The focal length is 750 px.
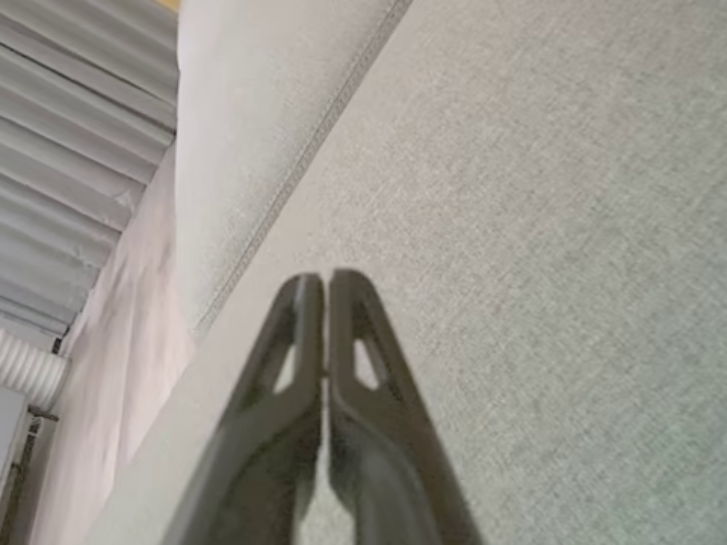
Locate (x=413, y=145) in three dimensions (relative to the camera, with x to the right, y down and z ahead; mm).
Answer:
(21, -53, 311)

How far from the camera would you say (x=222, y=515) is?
67 mm

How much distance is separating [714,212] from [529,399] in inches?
2.54

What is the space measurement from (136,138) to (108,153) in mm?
167

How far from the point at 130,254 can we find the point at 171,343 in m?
1.359

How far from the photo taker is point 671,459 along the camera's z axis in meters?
0.162

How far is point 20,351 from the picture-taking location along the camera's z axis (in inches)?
132.02

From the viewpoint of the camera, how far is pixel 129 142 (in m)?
3.690

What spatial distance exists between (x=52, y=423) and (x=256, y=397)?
11.152 ft

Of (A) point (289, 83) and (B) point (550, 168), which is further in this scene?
(A) point (289, 83)

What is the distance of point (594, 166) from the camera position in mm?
212

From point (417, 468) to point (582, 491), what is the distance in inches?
4.64

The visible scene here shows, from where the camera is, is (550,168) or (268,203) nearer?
(550,168)

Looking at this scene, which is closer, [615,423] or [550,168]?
[615,423]

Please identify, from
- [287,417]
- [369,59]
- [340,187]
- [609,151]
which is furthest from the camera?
[369,59]

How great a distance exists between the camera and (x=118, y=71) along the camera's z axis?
3524 mm

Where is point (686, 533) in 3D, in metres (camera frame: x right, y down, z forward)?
(0.064, 0.052, 0.154)

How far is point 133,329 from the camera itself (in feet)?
8.404

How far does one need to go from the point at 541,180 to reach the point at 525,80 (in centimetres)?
4.9

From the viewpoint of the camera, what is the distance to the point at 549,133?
23.4 cm

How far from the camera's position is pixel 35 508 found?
9.002 ft

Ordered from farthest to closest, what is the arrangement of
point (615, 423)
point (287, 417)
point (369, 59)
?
point (369, 59), point (615, 423), point (287, 417)

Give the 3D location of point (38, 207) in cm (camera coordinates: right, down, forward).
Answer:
(-167.5, -33.5, 373.8)
